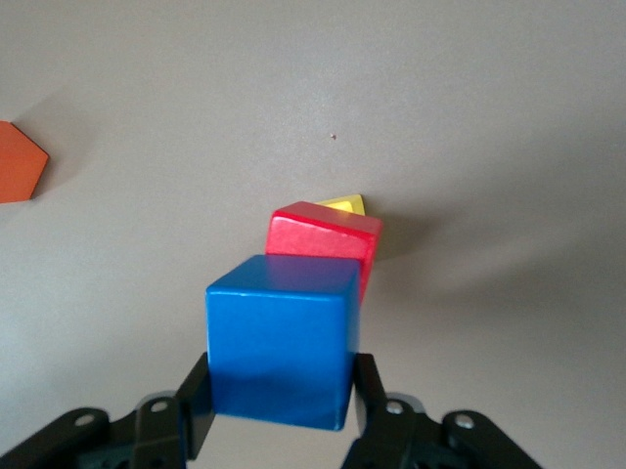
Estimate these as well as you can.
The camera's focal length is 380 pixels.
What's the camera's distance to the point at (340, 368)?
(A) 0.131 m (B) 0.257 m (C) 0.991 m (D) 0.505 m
A
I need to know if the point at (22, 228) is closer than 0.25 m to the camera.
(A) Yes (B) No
B
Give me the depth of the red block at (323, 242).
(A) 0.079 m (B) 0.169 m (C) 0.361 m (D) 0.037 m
B
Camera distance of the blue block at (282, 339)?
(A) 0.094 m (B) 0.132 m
B
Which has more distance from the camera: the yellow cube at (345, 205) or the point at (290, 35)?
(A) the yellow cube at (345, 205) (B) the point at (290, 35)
B
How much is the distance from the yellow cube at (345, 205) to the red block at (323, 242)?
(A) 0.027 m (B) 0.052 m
B
